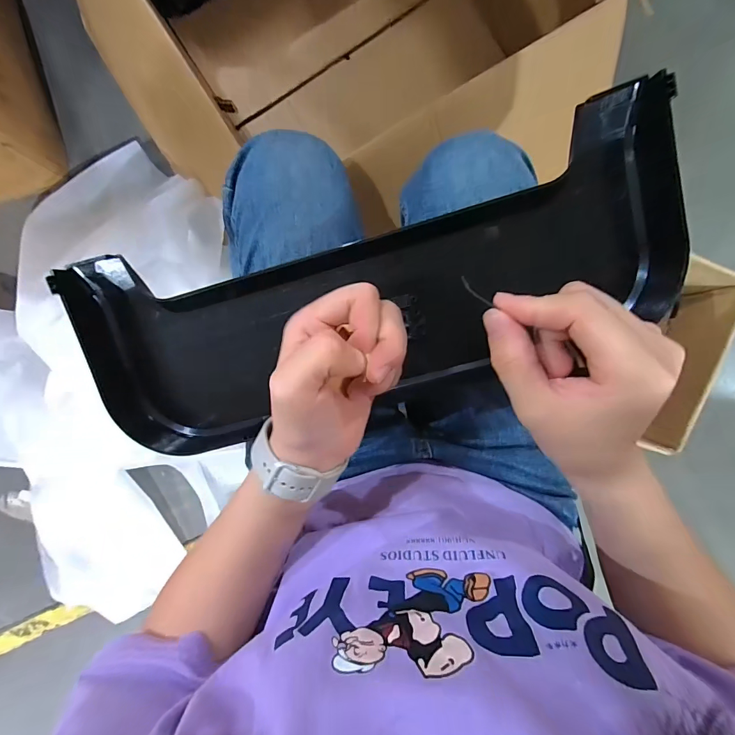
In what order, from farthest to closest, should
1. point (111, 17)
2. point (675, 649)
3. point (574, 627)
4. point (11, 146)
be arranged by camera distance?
point (11, 146) > point (111, 17) > point (675, 649) > point (574, 627)

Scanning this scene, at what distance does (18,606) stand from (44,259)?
3.356ft

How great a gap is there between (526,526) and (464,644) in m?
0.169

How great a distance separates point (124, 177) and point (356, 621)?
846 millimetres

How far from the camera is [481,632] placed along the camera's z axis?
18.3cm

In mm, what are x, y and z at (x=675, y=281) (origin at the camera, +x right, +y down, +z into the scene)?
(235, -66, 286)

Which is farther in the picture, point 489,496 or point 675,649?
point 489,496

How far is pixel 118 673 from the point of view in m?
0.232

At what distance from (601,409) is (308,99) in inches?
29.98

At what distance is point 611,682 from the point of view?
0.159 metres

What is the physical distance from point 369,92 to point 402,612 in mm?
779

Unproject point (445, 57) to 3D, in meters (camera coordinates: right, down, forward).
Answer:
(0.138, -0.547, 0.661)

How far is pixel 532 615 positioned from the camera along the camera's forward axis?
0.193m

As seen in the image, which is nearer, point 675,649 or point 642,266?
point 675,649

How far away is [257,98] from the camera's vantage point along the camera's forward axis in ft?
2.390

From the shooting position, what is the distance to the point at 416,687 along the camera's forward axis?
156 millimetres

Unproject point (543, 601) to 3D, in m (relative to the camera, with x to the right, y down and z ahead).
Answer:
(0.094, 0.125, 0.199)

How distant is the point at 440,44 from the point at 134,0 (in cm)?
48.2

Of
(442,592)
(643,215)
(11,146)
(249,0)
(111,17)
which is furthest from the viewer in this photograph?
(249,0)

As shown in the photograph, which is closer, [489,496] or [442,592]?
[442,592]

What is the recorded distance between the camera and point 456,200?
326 millimetres

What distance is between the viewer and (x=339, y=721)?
14.7 cm

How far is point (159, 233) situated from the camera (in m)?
0.583
